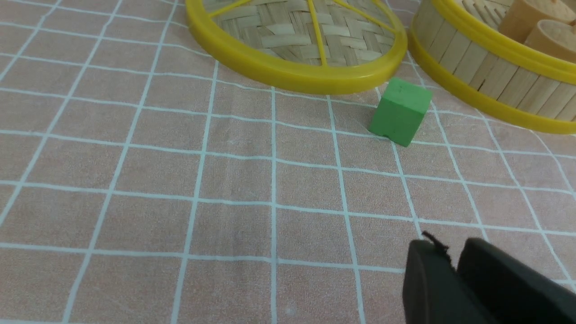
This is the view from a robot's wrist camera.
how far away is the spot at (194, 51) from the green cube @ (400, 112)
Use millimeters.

163

